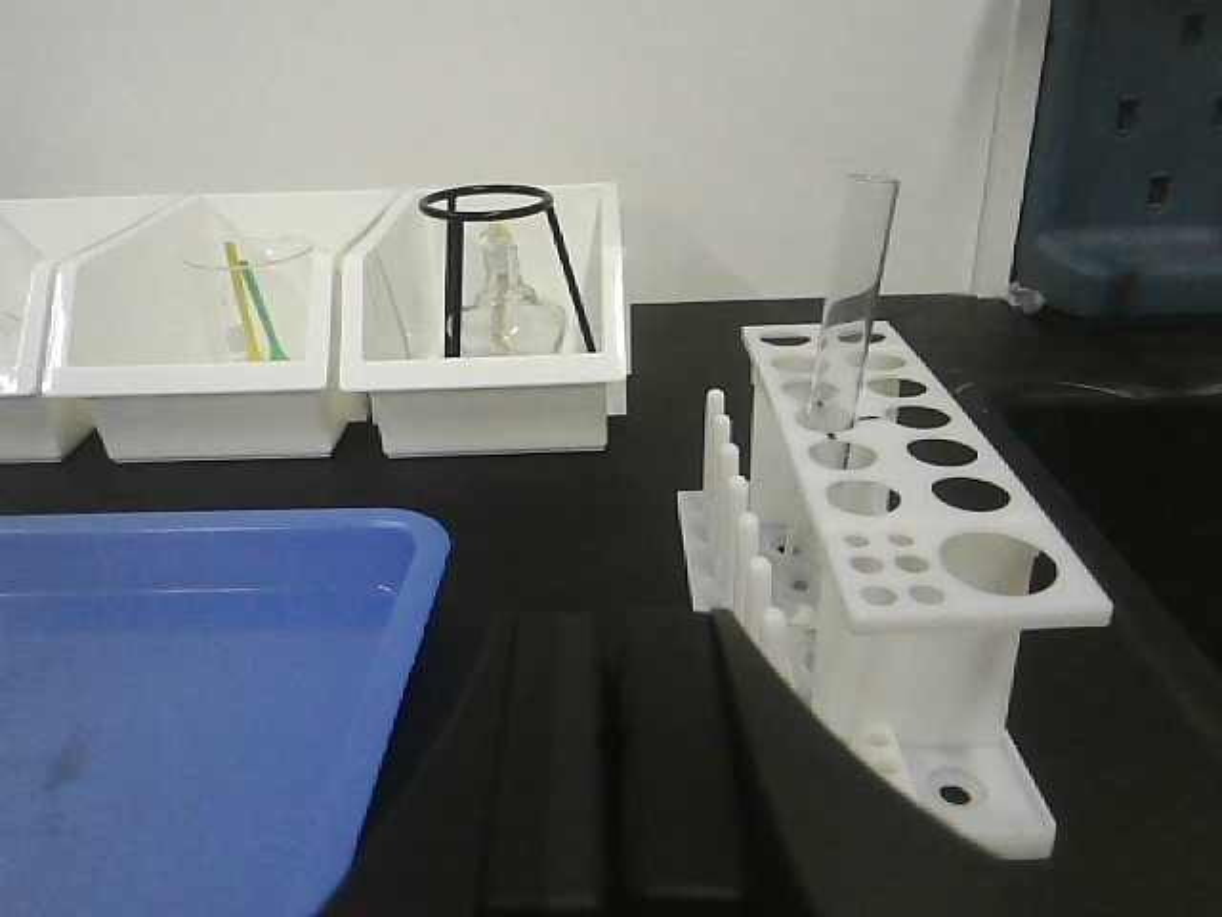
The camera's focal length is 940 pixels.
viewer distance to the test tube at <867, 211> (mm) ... 323
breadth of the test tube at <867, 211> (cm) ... 1.6
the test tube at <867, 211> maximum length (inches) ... 3.6
